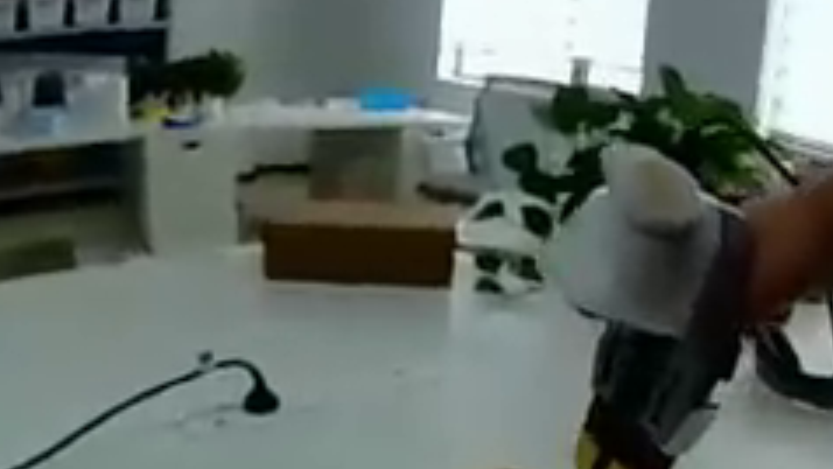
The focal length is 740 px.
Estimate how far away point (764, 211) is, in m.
0.347
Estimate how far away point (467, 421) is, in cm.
75.2
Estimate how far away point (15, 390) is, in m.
0.692
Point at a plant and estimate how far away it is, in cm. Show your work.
Location: (701, 131)
Edges: (504, 154), (755, 129)
Apparent size = √((755 − 504)² + (154 − 129)²) = 252 px
Real size ≈ 39.6 cm
Distance from the camera = focal length × real size ÷ apparent size = 740 × 39.6 ÷ 252 = 116.3 cm
